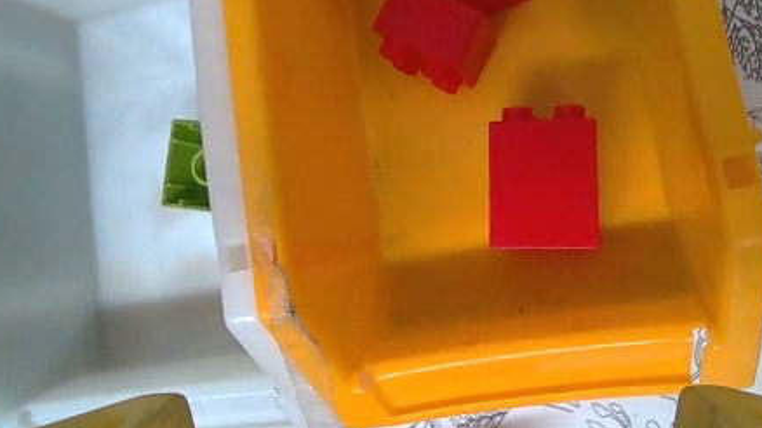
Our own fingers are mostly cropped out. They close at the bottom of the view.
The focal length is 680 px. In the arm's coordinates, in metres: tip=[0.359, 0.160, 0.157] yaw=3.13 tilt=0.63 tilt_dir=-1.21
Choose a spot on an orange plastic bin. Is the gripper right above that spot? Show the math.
Orange plastic bin: at (293, 145)
Going straight down, the gripper lands at: (525, 340)
Gap right in the picture ~ -0.059 m
Gap up in the picture ~ 0.054 m
Picture right, in the arm's axes = (cos(yaw), sin(yaw)) = (cos(3.13), sin(3.13)) = (-1.000, 0.012)
Picture up, in the arm's axes = (-sin(yaw), cos(yaw)) = (-0.012, -1.000)
Move = gap right * picture right + gap up * picture up = -0.059 * (-1.000, 0.012) + 0.054 * (-0.012, -1.000) = (0.058, -0.055) m
Target = tip + move = (0.359, 0.160) + (0.058, -0.055) = (0.417, 0.105) m
Distance to move = sqrt(0.058**2 + (-0.055)**2) = 0.080 m
Lined up (within 0.02 m)? 0.080 >= 0.02, so no
